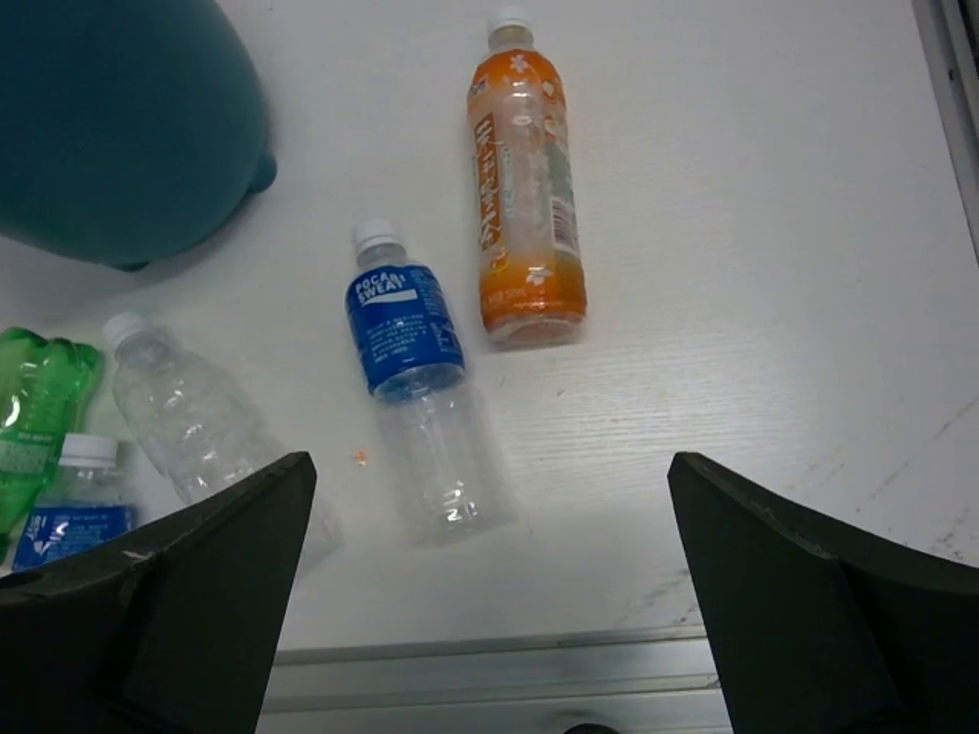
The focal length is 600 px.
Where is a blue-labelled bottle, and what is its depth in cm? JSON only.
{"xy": [439, 447], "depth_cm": 39.0}
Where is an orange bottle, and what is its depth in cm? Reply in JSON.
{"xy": [531, 276], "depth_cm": 32.9}
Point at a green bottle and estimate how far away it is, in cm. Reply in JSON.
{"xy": [49, 378], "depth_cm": 39.7}
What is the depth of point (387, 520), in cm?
38.6
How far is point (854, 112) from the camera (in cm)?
38.9
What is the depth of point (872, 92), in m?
0.389
